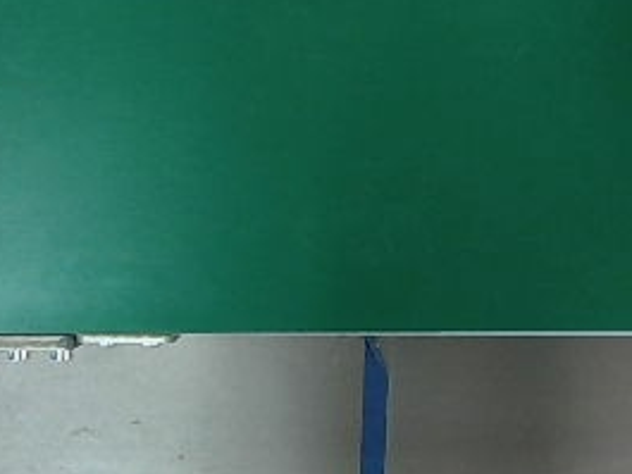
The spot at pixel x=366, y=234 appears at a camera distance of 37.1 centimetres.
Relative to the camera, the spot at pixel x=447, y=237 sits at a depth of 37.2 centimetres.
Comparing the spot at pixel x=320, y=77 with the spot at pixel x=621, y=465, the object at greater depth is the spot at pixel x=621, y=465.
